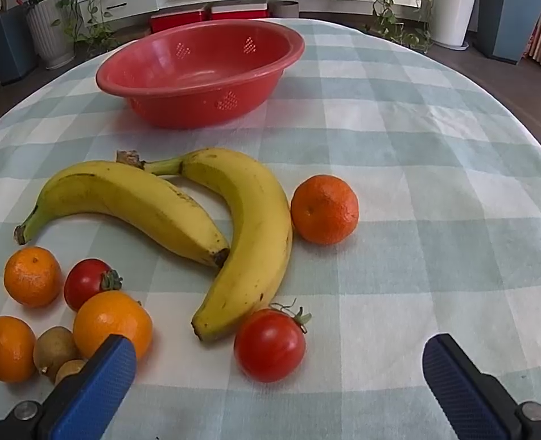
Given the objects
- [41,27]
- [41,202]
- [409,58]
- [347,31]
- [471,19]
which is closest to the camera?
[41,202]

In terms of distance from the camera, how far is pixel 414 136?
0.897 feet

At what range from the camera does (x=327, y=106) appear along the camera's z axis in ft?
1.013

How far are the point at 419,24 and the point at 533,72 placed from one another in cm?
83.7

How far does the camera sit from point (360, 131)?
27.9 cm

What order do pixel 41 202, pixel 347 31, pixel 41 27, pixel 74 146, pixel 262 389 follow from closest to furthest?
pixel 262 389
pixel 41 202
pixel 74 146
pixel 347 31
pixel 41 27

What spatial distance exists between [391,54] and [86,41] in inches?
81.72

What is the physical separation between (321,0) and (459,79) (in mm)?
1912

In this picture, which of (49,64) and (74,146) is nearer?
(74,146)

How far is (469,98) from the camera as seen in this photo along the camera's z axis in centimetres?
32.9

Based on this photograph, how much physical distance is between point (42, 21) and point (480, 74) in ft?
8.484

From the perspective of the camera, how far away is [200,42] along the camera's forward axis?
0.359 meters

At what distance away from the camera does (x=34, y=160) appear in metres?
0.286

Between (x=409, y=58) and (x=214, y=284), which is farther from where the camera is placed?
(x=409, y=58)

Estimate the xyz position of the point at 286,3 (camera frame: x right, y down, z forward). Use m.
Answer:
(0.091, -1.294, 1.798)

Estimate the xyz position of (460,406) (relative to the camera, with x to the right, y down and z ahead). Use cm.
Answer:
(5.1, 5.0, 7.4)

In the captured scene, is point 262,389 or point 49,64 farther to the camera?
point 49,64

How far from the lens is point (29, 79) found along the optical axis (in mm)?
1836

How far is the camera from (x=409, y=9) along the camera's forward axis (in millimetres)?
1670

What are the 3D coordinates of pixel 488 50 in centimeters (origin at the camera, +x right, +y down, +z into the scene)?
(134.4, -107.9, 167.4)

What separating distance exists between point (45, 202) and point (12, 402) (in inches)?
5.49

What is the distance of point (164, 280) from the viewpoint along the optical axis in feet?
0.624

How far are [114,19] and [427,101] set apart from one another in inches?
81.17
